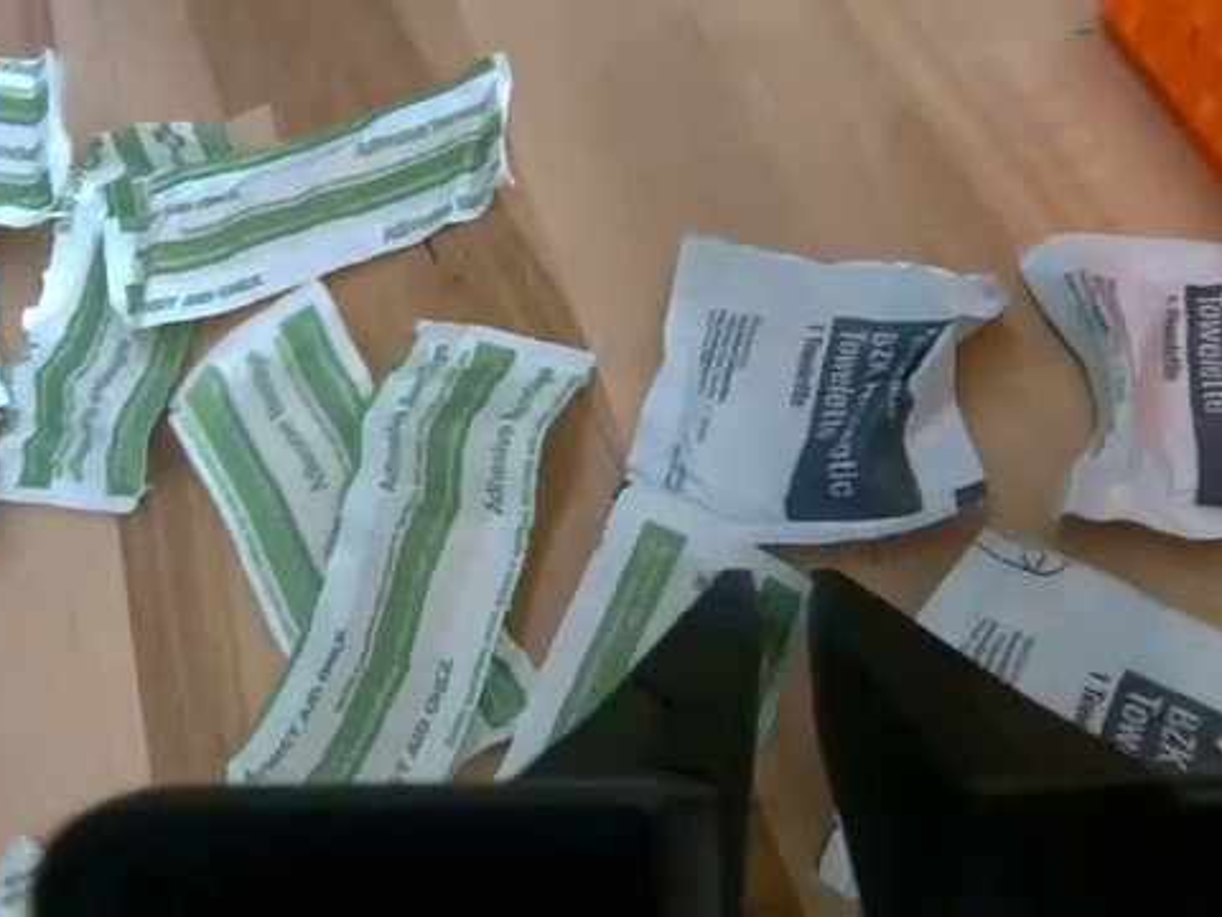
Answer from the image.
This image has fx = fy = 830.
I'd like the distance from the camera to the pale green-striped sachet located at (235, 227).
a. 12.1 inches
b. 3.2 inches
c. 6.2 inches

c. 6.2 inches

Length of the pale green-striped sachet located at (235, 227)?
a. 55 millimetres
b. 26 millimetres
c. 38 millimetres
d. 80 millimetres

d. 80 millimetres

